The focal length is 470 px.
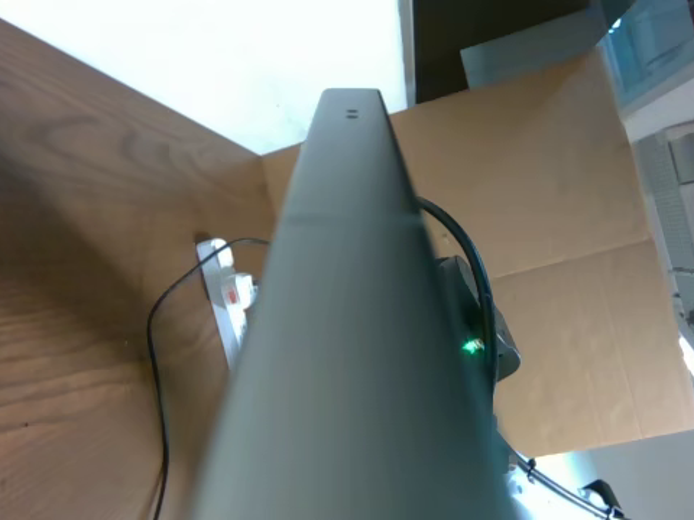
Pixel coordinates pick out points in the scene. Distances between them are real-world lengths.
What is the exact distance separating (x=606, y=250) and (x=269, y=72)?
773 millimetres

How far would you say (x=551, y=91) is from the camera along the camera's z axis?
998 mm

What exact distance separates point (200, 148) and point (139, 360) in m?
0.438

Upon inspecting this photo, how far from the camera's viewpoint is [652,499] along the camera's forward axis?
3.445 m

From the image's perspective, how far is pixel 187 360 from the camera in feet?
1.918

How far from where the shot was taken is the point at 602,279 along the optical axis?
0.994 m

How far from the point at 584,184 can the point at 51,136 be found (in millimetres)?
957

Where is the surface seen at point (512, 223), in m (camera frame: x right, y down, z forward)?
(0.362, -0.080, 1.018)

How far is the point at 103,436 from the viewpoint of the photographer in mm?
415

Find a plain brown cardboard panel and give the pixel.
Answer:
[571, 189]

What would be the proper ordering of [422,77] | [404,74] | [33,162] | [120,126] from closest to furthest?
[33,162], [120,126], [404,74], [422,77]

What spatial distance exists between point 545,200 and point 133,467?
35.63 inches

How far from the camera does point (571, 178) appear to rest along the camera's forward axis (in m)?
0.993

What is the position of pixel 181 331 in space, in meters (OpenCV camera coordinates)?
(-0.205, 0.089, 0.587)

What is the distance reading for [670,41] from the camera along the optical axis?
2.947 metres

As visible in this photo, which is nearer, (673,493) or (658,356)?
(658,356)

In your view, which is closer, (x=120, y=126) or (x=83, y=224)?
(x=83, y=224)

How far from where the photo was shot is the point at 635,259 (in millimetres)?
980
